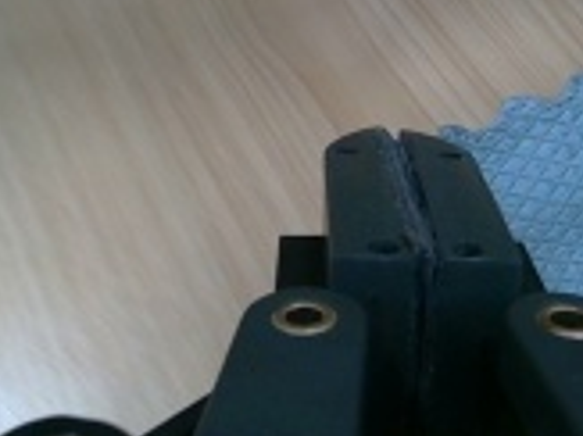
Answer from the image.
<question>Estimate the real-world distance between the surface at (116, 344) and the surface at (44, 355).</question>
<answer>Looks like 1.2 centimetres.</answer>
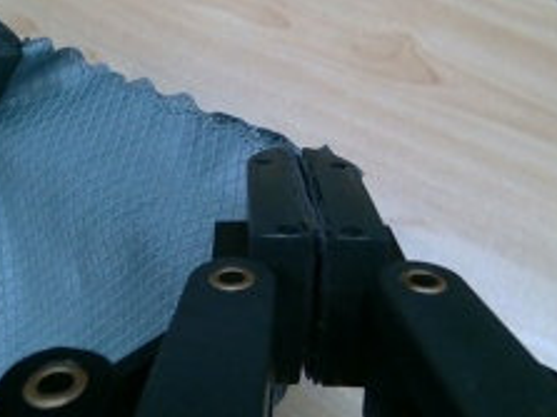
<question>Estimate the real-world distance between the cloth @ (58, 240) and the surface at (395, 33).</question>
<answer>Looks like 17.0 centimetres.</answer>
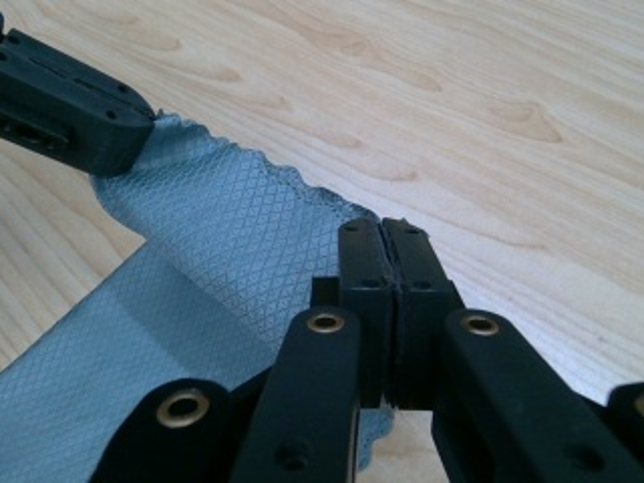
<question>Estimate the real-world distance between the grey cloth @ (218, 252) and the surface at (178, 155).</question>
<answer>Looks like 3.7 centimetres.</answer>
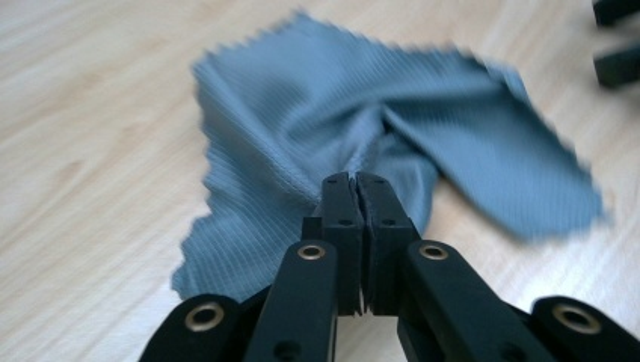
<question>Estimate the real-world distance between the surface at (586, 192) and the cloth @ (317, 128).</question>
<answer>Looks like 14.3 centimetres.</answer>
